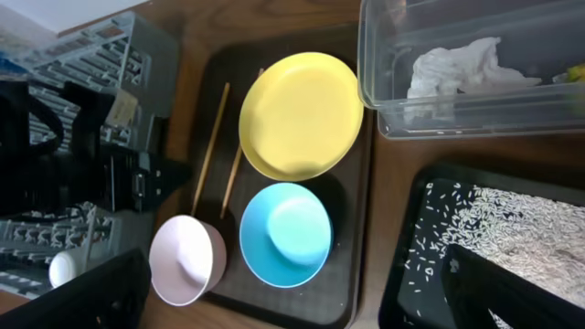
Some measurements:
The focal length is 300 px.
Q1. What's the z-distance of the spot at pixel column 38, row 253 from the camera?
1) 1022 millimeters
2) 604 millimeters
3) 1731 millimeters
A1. 2

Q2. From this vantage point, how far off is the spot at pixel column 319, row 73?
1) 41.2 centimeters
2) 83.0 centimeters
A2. 1

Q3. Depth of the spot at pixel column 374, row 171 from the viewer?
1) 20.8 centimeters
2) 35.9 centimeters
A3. 2

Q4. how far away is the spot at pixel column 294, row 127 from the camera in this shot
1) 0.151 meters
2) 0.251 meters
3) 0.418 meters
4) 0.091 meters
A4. 3

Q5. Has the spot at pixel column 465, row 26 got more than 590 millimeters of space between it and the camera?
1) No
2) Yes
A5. 1

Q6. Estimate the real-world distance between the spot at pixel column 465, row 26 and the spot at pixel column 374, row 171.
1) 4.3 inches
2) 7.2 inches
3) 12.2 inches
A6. 2

